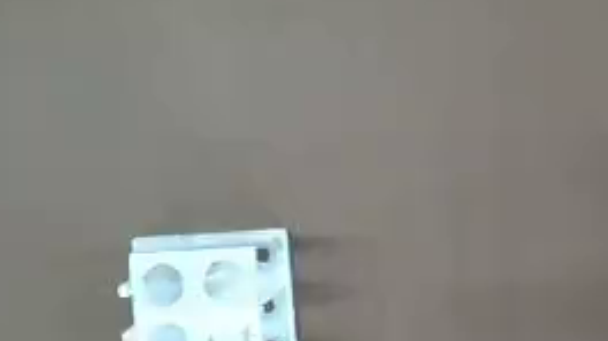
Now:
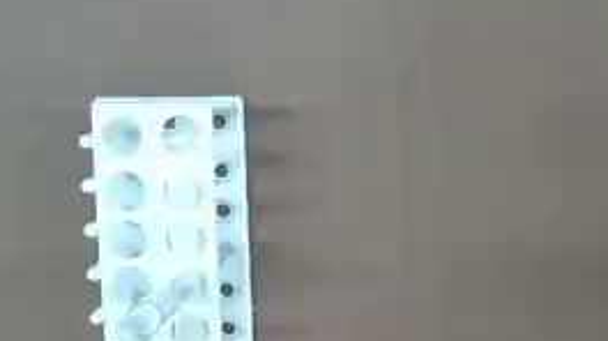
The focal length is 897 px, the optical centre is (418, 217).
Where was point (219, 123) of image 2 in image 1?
[264, 257]
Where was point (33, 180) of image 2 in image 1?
[72, 326]
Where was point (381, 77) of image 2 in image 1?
[430, 198]
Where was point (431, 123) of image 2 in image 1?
[487, 243]
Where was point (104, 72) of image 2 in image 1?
[142, 210]
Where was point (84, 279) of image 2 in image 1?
out of view
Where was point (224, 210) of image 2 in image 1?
out of view
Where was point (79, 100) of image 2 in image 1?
[117, 240]
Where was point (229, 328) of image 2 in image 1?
out of view
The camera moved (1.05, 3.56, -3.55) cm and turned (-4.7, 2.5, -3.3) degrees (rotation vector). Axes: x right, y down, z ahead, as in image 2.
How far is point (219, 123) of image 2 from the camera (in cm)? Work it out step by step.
In image 1: (264, 257)
Lens distortion: small
With the camera's turn undone = (264, 257) rotated by (4.7, -2.5, 3.3) degrees = (223, 173)
Parallax in y = 173 − 123 = 50 px
Pixels from centre = 173 − 217 = -44 px
Depth = (focal length × move down − pixels from centre × move ahead) / parallax = (897 × 3.56 − (-44) × (-3.55)) / 50 = (3193.32 − 156.2) / 50 = 3037.12 / 50 = 60.7 cm
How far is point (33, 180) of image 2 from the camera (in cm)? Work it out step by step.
In image 1: (72, 326)
Lens distortion: small
With the camera's turn undone = (72, 326) rotated by (4.7, -2.5, 3.3) degrees = (25, 232)
Parallax in y = 232 − 180 = 52 px
Pixels from centre = 232 − 217 = 15 px
Depth = (focal length × move down − pixels from centre × move ahead) / parallax = (897 × 3.56 − 15 × (-3.55)) / 52 = (3193.32 − (-53.25)) / 52 = 3246.57 / 52 = 62.4 cm
